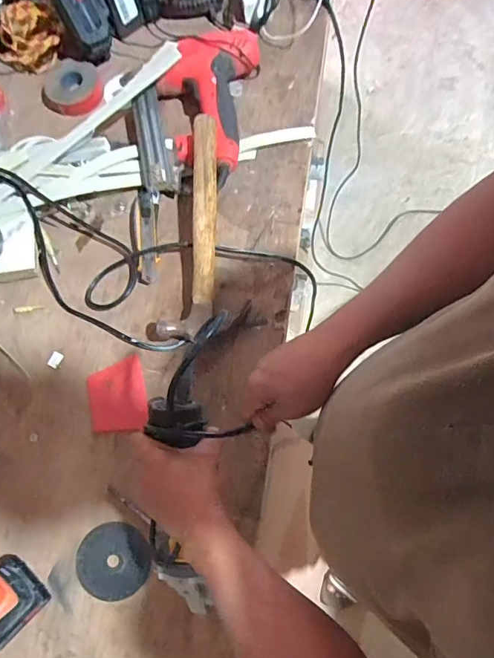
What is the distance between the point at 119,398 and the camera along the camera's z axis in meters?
0.62

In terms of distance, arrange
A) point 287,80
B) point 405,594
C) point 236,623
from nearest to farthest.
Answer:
point 405,594, point 236,623, point 287,80

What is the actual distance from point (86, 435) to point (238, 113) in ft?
1.82

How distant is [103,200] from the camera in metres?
0.79

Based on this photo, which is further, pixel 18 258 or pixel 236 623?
pixel 18 258

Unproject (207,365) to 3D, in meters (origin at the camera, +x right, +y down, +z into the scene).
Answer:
(-0.055, 0.063, 0.645)

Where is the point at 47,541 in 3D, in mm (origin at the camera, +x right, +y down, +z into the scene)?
(-271, 292, 567)

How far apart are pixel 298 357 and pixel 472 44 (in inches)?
83.42

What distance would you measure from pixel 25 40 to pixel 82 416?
0.63 m

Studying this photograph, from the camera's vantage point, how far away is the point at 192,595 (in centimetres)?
46.0

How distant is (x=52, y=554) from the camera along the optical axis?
22.01 inches

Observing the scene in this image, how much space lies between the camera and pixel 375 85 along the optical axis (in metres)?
1.89

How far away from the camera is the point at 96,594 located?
533 millimetres

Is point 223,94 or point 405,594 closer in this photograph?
point 405,594

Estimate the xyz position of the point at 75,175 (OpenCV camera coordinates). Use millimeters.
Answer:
(-258, -212, 777)

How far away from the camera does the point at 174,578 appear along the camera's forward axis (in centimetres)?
45.9

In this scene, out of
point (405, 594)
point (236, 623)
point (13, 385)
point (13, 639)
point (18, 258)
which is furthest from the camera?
point (18, 258)

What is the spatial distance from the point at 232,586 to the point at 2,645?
1.256ft

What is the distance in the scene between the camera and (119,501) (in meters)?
0.58

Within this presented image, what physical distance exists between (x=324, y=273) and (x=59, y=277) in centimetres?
96.6

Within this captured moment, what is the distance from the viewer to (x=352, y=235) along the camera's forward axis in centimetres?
173.0

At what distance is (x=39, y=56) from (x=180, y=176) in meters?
0.34

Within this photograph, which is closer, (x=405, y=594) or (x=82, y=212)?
(x=405, y=594)
